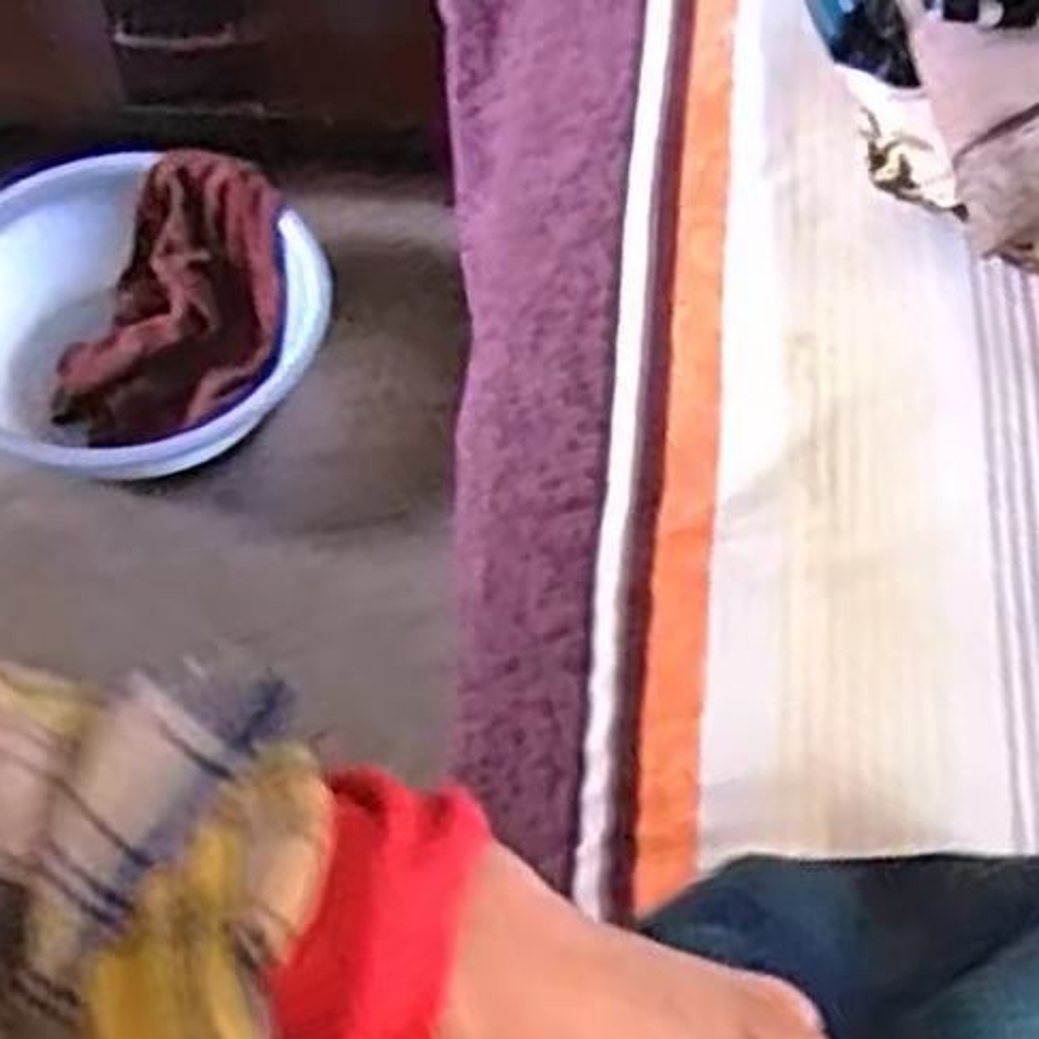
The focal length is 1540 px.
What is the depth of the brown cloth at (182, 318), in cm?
136.0
